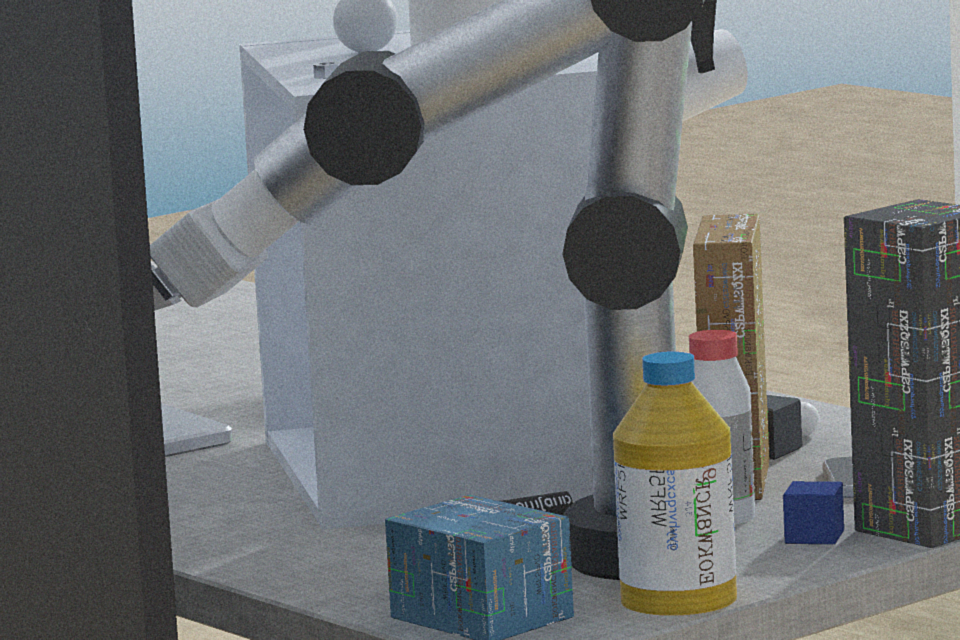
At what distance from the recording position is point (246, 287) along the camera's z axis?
3358 millimetres

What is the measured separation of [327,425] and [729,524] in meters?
0.322

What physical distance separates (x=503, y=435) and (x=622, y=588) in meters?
0.242

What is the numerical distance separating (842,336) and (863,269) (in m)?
4.024

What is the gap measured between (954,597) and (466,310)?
8.340 feet

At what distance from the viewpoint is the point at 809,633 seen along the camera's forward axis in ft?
7.932

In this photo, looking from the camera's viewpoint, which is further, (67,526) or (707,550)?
(707,550)

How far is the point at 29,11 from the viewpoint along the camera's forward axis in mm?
2079

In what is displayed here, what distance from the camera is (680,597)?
7.768 ft

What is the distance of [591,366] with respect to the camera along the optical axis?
2.451 metres

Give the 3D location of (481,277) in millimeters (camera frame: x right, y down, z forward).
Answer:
(1, -27, 2587)

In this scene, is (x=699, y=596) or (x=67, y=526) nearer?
(x=67, y=526)

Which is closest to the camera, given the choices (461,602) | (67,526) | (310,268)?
(67,526)

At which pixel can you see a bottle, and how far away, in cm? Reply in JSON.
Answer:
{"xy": [674, 496], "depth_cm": 235.5}

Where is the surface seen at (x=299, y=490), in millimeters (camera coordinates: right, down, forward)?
(-118, 112, 2690)

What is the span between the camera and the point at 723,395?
2.540 meters

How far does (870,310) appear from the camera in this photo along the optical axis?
8.145 ft

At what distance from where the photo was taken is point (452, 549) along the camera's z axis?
2.343 metres
